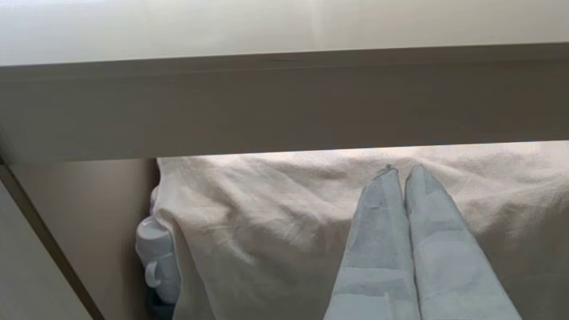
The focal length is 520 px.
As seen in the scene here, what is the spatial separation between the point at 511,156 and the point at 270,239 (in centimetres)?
38.0

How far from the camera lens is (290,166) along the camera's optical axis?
31.60 inches

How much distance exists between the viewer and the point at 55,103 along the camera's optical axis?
1.675 feet

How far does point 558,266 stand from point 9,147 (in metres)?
0.694

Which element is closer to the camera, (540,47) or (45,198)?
(540,47)

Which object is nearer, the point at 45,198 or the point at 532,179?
the point at 45,198

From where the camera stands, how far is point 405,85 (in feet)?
1.505

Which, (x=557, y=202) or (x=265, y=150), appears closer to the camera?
(x=265, y=150)

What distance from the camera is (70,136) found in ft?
1.745

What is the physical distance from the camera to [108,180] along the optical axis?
74.0cm

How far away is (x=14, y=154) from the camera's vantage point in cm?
55.6

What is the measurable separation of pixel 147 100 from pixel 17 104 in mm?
120

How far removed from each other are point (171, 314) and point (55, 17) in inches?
18.37

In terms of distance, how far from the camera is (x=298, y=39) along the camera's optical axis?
469 millimetres

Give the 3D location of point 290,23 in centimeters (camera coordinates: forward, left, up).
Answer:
(49.6, -0.8, 12.4)

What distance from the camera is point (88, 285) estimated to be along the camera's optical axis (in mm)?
685

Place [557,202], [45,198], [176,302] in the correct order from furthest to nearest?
[176,302], [557,202], [45,198]

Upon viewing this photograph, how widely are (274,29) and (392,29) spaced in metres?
0.107

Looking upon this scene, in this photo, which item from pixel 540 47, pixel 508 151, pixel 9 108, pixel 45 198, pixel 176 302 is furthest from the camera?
pixel 176 302

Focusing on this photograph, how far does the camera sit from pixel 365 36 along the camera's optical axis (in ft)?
1.505

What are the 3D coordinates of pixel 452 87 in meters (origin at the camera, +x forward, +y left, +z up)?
(0.454, -0.150, 0.065)

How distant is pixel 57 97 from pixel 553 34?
0.440 meters

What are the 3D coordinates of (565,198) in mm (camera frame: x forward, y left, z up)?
(677, -392, -51)
